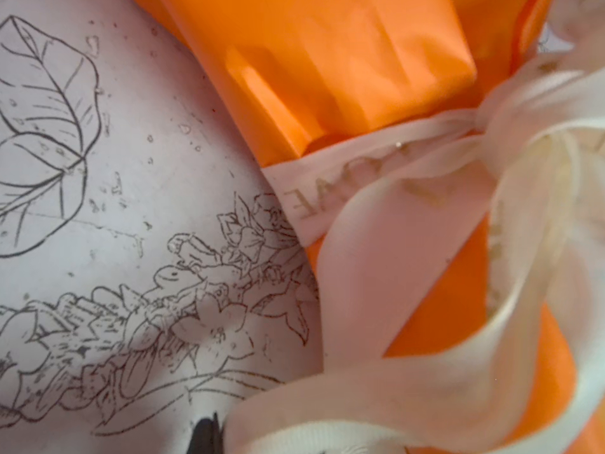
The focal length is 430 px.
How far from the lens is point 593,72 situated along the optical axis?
0.285 feet

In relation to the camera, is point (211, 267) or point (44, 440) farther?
point (211, 267)

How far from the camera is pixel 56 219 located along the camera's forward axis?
10.2cm

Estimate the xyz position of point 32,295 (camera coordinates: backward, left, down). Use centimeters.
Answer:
(-9.6, 6.7, 1.6)

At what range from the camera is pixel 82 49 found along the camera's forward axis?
0.372 feet

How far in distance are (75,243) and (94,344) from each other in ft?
0.082

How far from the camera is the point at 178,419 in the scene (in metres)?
0.110

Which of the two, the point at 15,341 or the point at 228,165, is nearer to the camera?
the point at 15,341

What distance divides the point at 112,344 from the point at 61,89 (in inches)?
2.64

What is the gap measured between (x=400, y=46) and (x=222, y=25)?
36 mm

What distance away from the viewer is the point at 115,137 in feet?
0.374

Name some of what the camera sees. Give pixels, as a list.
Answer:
- cream fabric ribbon (412, 199)

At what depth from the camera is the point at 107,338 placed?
4.09 inches

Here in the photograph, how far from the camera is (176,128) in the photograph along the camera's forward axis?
124 millimetres

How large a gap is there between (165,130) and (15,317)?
0.063 meters

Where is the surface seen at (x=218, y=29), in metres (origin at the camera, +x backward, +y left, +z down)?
(-0.084, 0.018, -0.038)

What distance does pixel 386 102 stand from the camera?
0.312 ft
